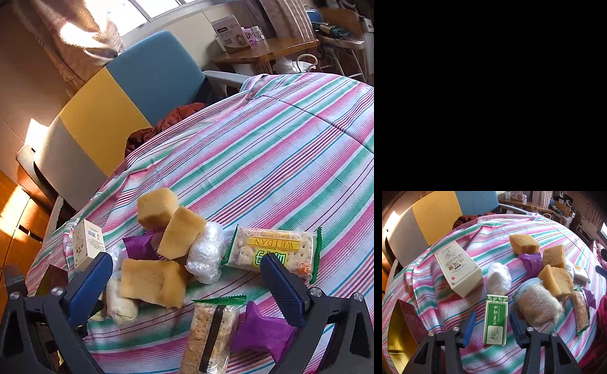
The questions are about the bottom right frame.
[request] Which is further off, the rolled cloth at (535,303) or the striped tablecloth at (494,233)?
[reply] striped tablecloth
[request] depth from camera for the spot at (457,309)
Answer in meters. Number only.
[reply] 0.140
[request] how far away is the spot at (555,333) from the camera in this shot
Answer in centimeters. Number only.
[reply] 6.1
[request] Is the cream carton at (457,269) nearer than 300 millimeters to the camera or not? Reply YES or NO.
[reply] YES
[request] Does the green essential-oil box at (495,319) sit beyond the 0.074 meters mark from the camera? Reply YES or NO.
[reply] YES
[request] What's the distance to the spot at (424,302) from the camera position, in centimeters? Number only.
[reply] 14.5
